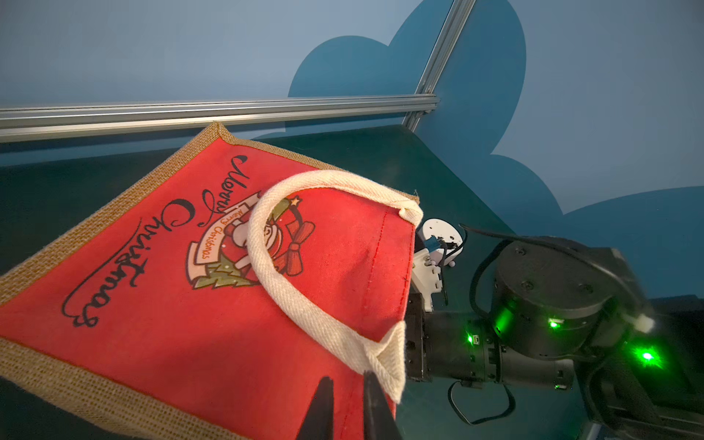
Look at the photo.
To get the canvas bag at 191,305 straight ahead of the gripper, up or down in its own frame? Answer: Down
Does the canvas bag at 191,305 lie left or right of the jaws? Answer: Left
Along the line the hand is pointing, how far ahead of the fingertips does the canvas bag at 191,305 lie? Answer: 2.8 inches
